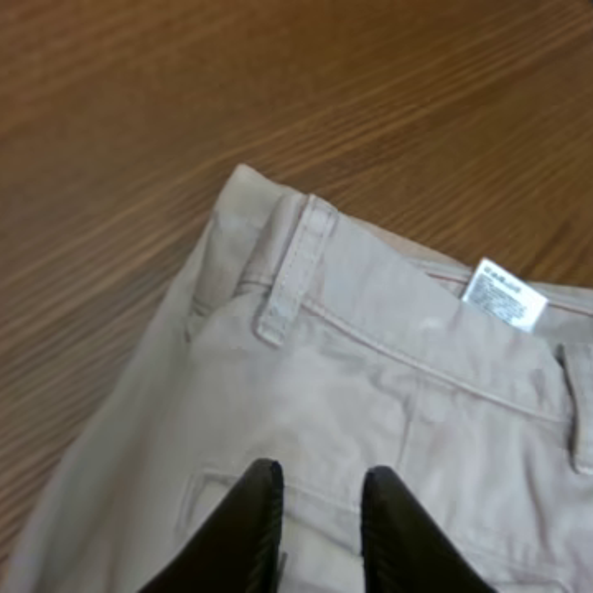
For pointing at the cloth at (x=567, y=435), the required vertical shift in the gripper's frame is down.
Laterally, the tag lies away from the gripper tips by 7.7 cm right.
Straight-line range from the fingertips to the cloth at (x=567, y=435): 14.9 cm.
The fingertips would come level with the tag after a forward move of 14.4 cm.
